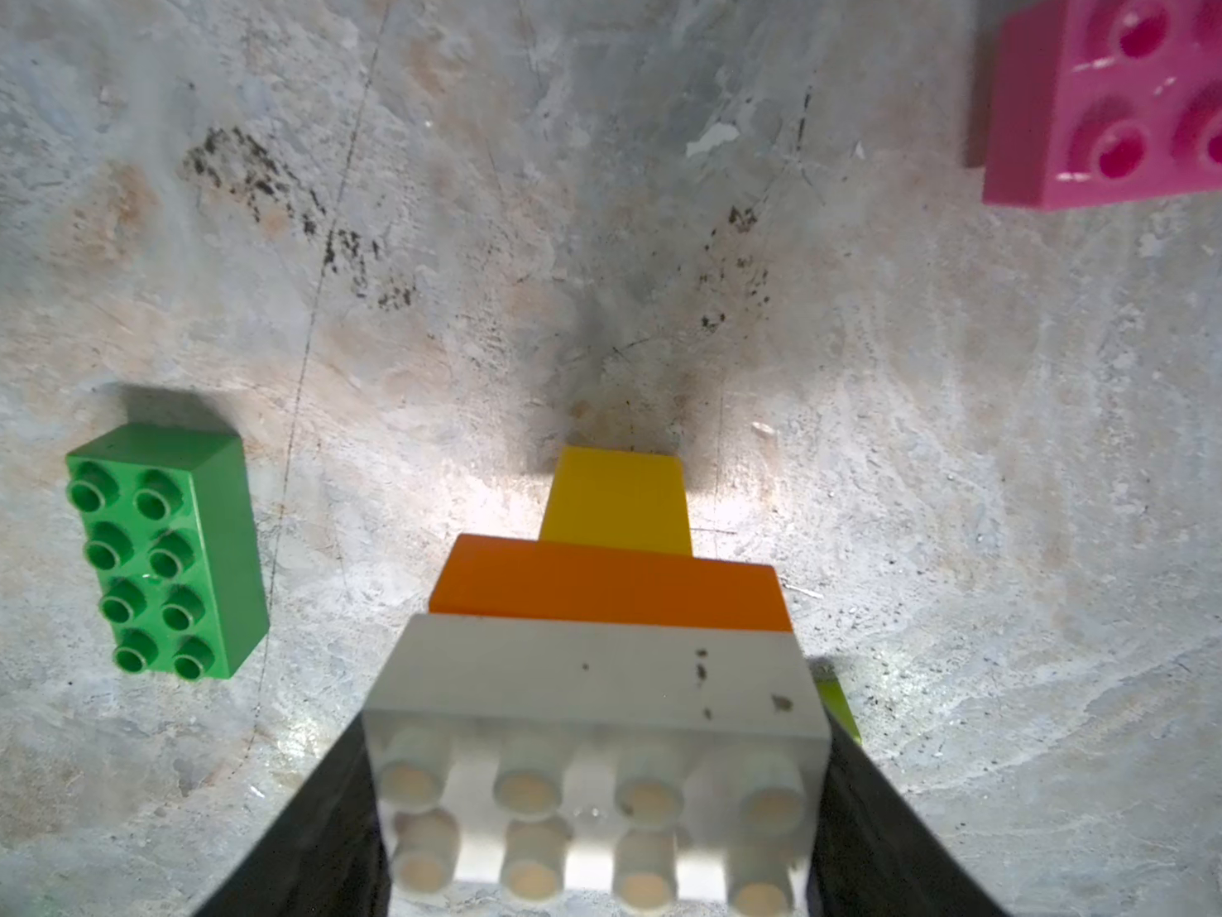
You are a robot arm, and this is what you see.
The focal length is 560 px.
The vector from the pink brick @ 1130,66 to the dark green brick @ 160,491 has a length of twenty-one centimetres.
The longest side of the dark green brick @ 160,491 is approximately seven centimetres.
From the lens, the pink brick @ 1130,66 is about nine centimetres away.
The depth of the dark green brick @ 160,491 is thirteen centimetres.
